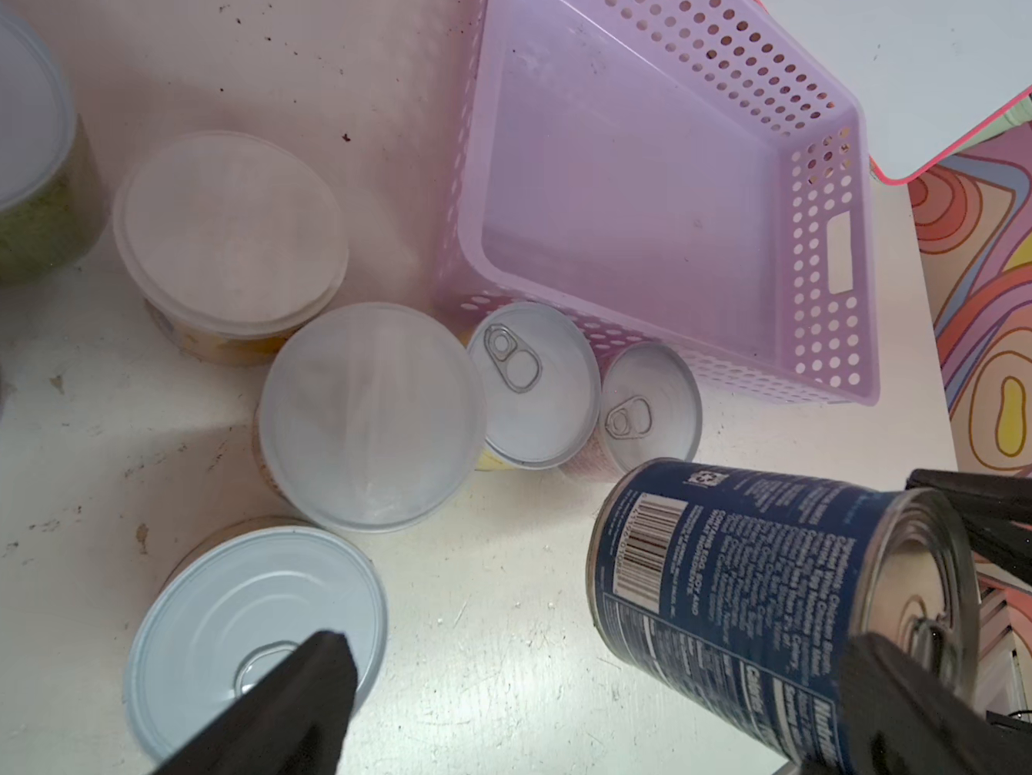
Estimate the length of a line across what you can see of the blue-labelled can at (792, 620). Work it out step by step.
Physical span ≈ 12.7 cm
Opposite edges: (589, 597), (976, 642)
Apparent span = sqrt((976 - 589)^2 + (642 - 597)^2) = 390 px
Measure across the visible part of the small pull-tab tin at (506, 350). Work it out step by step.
Physical span ≈ 3.3 cm
Opposite edges: (489, 327), (533, 386)
Apparent span = sqrt((533 - 489)^2 + (386 - 327)^2) = 74 px
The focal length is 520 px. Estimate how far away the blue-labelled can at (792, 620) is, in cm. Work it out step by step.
Distance from the camera = focal length * physical span / apparent span = 520 * 12.7 / 390 = 16.9 cm
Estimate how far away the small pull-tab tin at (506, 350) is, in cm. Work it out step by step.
Distance from the camera = focal length * physical span / apparent span = 520 * 3.3 / 74 = 23.2 cm
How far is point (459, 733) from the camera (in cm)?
26.0
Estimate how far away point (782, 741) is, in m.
0.15
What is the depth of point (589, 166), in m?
0.36
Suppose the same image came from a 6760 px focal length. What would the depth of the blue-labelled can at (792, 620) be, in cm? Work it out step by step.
Distance from the camera = focal length * physical span / apparent span = 6760 * 12.7 / 390 = 220.1 cm
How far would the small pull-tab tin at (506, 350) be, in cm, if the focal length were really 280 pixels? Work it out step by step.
Distance from the camera = focal length * physical span / apparent span = 280 * 3.3 / 74 = 12.5 cm
